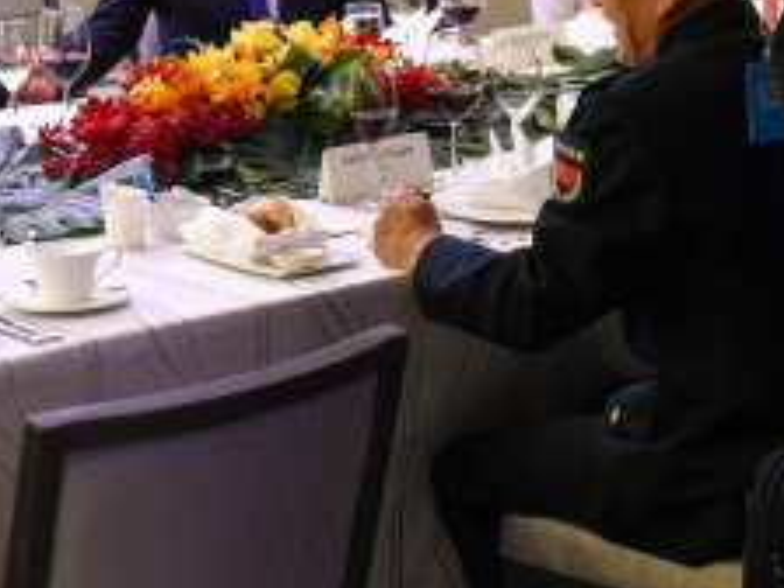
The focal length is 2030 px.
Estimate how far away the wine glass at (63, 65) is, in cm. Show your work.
Endpoints: (61, 7), (66, 112)
Physical span ≈ 19.1 cm
Apparent span = sqrt((66 - 61)^2 + (112 - 7)^2) = 105 px
Depth = focal length * physical span / apparent span = 2030 * 19.1 / 105 = 369.3 cm
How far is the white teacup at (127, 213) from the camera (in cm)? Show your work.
Endpoints: (122, 183), (122, 253)
Physical span ≈ 10.0 cm
Apparent span = 253 - 183 = 70 px
Depth = focal length * physical span / apparent span = 2030 * 10.0 / 70 = 290.0 cm
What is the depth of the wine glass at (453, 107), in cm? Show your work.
Endpoints: (457, 30), (457, 167)
Physical span ≈ 21.9 cm
Apparent span = 167 - 30 = 137 px
Depth = focal length * physical span / apparent span = 2030 * 21.9 / 137 = 324.5 cm
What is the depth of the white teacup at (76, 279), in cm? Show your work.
Endpoints: (24, 257), (117, 257)
Physical span ≈ 11.6 cm
Apparent span = 117 - 24 = 93 px
Depth = focal length * physical span / apparent span = 2030 * 11.6 / 93 = 253.2 cm
